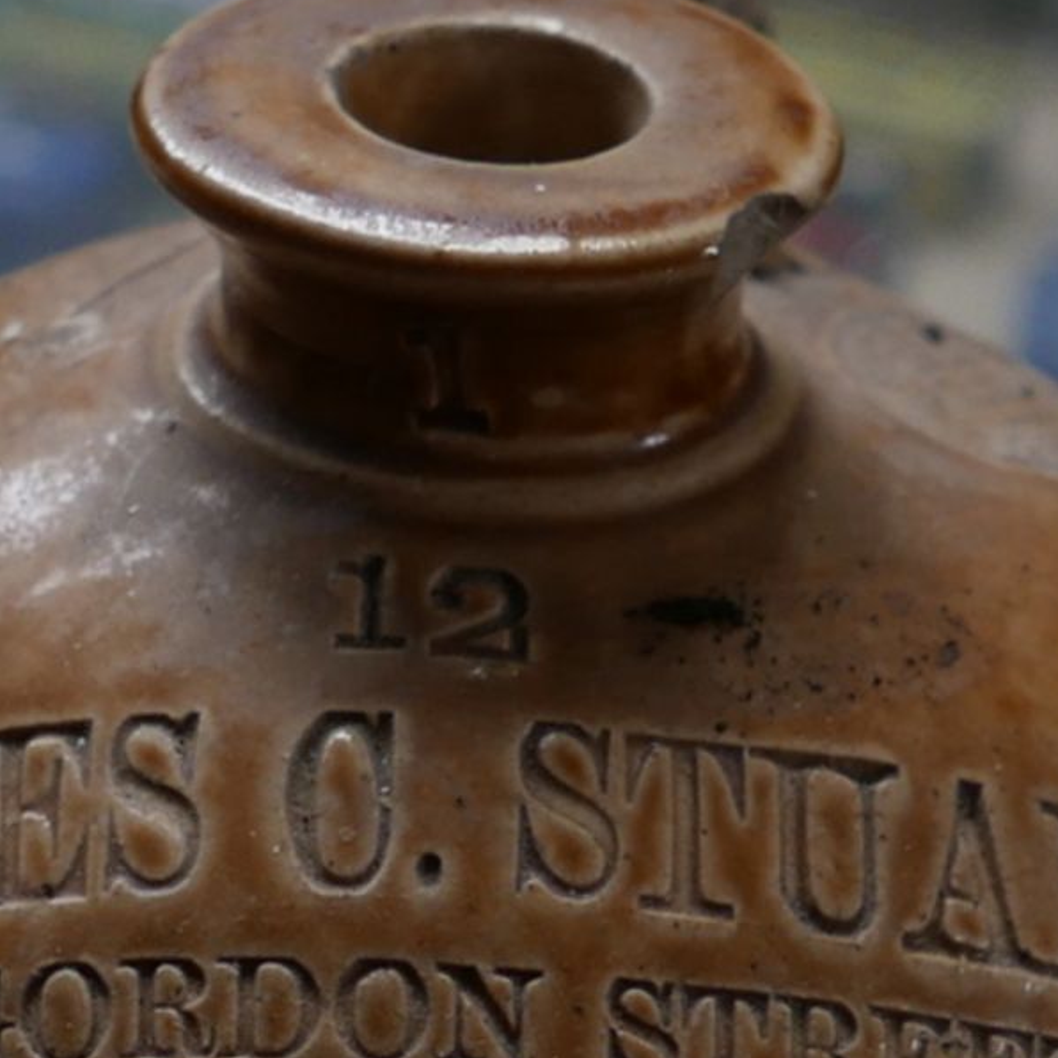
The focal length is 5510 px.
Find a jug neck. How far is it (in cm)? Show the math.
Pixel: (485, 213)
Endpoints: (158, 173), (806, 213)
Span in the image = √((806 - 158)² + (213 - 173)²) = 649 px
Physical span ≈ 5.5 cm
Distance = focal length × physical span / span in the image = 5510 × 5.5 / 649 = 46.7 cm
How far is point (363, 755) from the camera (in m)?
0.46
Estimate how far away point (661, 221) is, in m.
0.45
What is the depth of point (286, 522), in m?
0.47
